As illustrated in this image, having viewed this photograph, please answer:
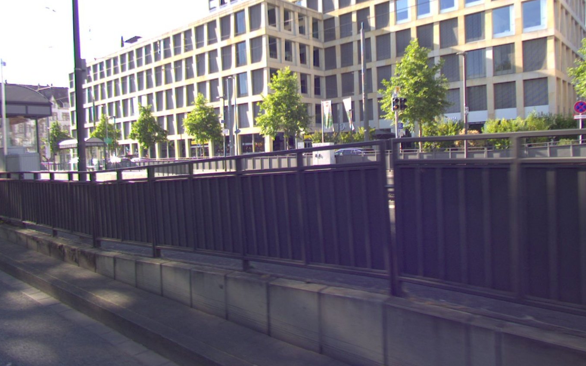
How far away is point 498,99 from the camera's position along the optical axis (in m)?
42.9

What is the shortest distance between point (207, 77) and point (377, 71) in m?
22.2

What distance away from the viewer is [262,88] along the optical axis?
5044 cm

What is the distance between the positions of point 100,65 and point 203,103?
4031 cm

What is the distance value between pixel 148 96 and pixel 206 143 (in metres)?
25.3

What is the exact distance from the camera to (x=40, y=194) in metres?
6.83

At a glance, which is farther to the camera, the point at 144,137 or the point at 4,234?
the point at 144,137

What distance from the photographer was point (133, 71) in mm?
69364

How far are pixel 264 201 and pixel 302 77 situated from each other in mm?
48888

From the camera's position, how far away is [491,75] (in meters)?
42.9

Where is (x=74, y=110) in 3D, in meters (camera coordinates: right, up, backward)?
(-3.06, 0.99, -6.05)

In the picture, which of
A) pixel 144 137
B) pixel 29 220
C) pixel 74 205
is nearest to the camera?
pixel 74 205

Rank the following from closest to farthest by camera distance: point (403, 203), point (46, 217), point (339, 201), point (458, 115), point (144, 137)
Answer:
1. point (46, 217)
2. point (403, 203)
3. point (339, 201)
4. point (458, 115)
5. point (144, 137)

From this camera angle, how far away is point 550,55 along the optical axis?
129 ft

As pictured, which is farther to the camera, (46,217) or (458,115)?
(458,115)

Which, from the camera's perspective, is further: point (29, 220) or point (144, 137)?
point (144, 137)

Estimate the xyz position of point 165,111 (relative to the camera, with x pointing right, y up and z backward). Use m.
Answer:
(-19.12, 10.43, -64.45)

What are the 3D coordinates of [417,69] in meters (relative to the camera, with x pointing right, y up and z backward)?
(8.66, 7.70, -29.41)

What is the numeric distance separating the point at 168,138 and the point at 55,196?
5991 centimetres

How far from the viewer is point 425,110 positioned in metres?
28.6

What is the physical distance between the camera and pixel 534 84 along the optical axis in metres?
40.6

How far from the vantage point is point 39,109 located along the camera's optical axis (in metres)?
11.0

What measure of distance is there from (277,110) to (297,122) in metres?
2.92
